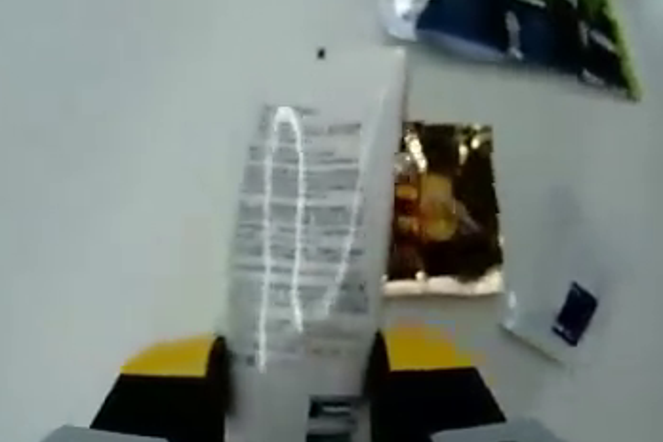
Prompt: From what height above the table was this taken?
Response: 5.3 in

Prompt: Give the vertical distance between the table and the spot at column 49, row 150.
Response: 0.0 in

